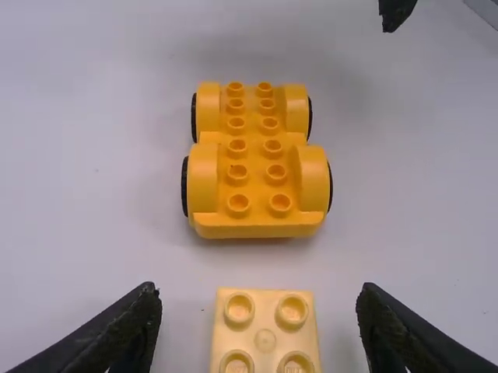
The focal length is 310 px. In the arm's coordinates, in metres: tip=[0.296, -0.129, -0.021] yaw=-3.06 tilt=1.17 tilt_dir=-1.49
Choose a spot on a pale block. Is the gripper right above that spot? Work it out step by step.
Pale block: at (266, 331)
Spot straight below the gripper: (257, 302)
Error right in the picture ≈ 0.003 m
Error up in the picture ≈ -0.009 m
Picture right, in the arm's axes = (cos(yaw), sin(yaw)) = (cos(-3.06), sin(-3.06)) = (-0.997, -0.082)
Picture up, in the arm's axes = (-sin(yaw), cos(yaw)) = (0.082, -0.997)
Move = error right × picture right + error up × picture up = 0.003 × (-0.997, -0.082) + (-0.009) × (0.082, -0.997) = (-0.004, 0.009) m
New position = tip + move = (0.296, -0.129) + (-0.004, 0.009) = (0.292, -0.120) m
Length of the move = √((-0.004)² + 0.009²) = 0.010 m
Lined up (within 0.02 m)? 0.010 < 0.02, so yes
